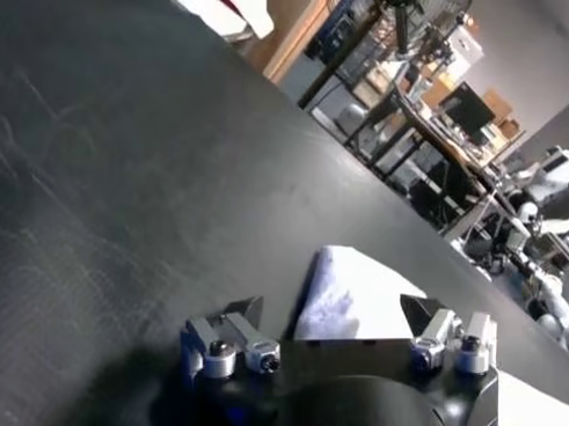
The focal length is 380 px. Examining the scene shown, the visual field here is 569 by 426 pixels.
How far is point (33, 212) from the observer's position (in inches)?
7.08

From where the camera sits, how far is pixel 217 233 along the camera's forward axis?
9.91 inches

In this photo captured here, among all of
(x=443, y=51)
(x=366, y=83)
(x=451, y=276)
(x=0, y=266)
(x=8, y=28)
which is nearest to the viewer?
(x=0, y=266)

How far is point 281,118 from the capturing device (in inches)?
18.60

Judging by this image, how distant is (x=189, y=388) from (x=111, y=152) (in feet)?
0.48

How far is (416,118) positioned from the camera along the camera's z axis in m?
2.22

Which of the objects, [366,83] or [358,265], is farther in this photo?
[366,83]

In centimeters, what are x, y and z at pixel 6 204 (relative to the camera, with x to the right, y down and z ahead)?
(-11.9, -0.4, 17.4)

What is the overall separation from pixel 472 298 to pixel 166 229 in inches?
16.97

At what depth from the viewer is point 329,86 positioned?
5.05 metres

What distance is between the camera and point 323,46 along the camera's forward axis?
6077 millimetres

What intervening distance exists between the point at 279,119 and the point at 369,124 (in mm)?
3553

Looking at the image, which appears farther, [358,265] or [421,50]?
[421,50]

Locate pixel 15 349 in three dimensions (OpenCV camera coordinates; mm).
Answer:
(-93, 47, 140)

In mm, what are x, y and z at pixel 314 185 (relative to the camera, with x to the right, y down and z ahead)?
(33, -29, 404)

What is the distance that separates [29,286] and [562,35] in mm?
8106

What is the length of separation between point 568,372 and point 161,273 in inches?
25.89

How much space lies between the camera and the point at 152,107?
30.3 centimetres

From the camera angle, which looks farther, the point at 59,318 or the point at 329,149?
the point at 329,149

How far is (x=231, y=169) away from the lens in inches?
12.51

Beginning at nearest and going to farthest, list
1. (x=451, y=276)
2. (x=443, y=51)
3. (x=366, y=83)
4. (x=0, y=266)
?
1. (x=0, y=266)
2. (x=451, y=276)
3. (x=443, y=51)
4. (x=366, y=83)

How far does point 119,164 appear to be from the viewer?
23.8 cm

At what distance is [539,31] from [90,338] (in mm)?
7980
